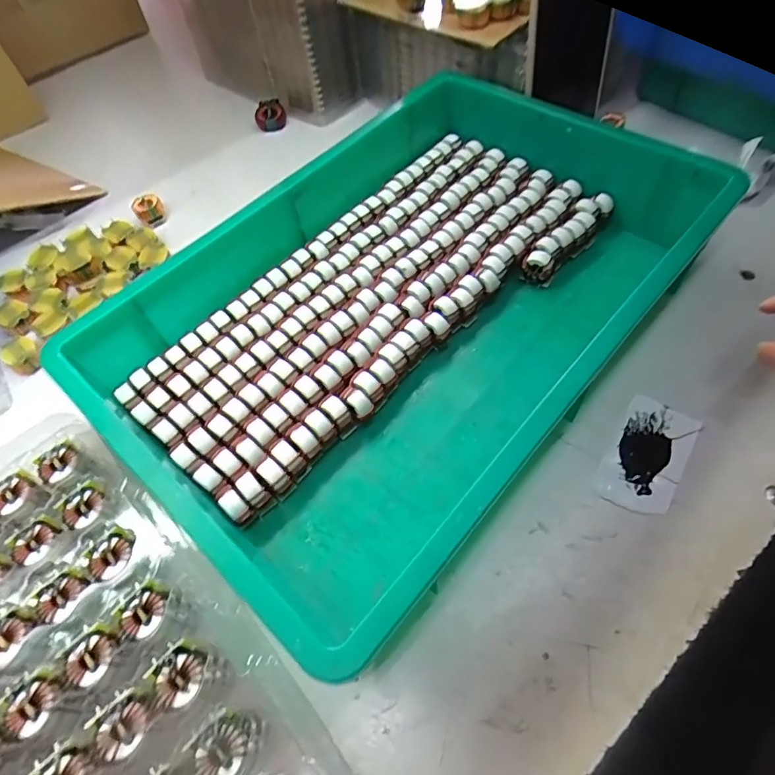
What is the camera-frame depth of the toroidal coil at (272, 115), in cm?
58.2
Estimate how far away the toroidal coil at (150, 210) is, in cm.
50.4
